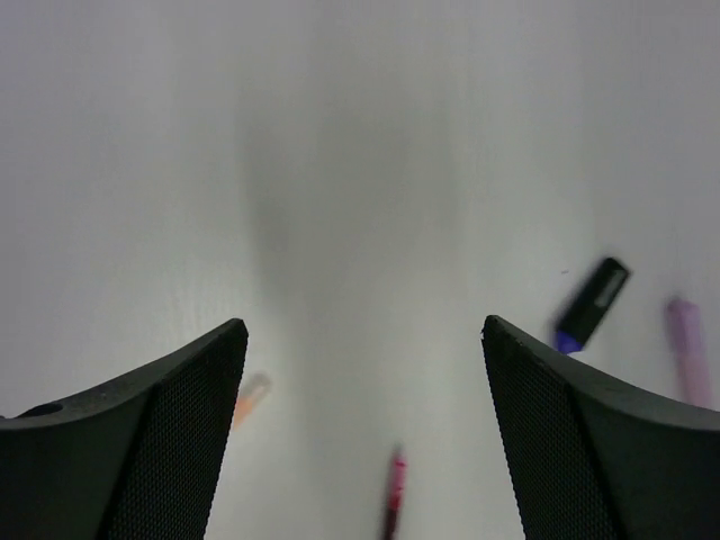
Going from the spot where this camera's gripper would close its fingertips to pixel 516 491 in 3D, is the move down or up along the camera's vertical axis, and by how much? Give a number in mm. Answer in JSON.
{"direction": "down", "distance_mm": 40}

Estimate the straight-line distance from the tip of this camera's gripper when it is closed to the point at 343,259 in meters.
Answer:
0.16

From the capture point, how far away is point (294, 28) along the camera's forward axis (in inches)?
11.47

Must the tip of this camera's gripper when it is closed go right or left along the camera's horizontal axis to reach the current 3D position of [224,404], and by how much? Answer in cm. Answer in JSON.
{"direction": "left", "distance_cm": 4.0}

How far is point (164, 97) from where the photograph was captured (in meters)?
0.28

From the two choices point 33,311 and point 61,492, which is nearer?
point 61,492

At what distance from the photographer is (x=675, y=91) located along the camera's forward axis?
0.34 meters

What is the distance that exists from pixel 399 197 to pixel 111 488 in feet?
0.86

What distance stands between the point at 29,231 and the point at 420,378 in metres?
0.28

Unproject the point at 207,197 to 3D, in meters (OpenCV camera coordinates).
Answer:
(-0.105, -0.049, 0.291)

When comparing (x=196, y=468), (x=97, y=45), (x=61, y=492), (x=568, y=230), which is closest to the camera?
(x=61, y=492)

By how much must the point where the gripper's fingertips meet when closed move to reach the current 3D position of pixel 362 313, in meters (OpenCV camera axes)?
(-0.001, 0.011, 0.163)

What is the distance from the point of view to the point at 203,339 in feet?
0.39

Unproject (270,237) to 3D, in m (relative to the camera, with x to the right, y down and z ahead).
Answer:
(-0.065, -0.023, 0.299)

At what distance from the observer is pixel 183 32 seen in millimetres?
281

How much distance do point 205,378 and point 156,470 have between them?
0.03 meters

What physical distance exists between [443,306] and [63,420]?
0.27 m

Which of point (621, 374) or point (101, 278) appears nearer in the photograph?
point (101, 278)

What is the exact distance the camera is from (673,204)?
345 mm

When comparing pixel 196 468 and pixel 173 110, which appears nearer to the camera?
pixel 196 468

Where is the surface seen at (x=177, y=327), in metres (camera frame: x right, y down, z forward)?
(-0.127, 0.038, 0.294)

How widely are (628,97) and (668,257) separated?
129 mm

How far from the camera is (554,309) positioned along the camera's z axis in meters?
0.34

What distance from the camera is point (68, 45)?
0.27m

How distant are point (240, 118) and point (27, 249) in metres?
0.16

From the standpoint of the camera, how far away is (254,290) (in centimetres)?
30.0

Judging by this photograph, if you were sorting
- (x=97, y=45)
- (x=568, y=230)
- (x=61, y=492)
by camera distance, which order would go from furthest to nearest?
1. (x=568, y=230)
2. (x=97, y=45)
3. (x=61, y=492)
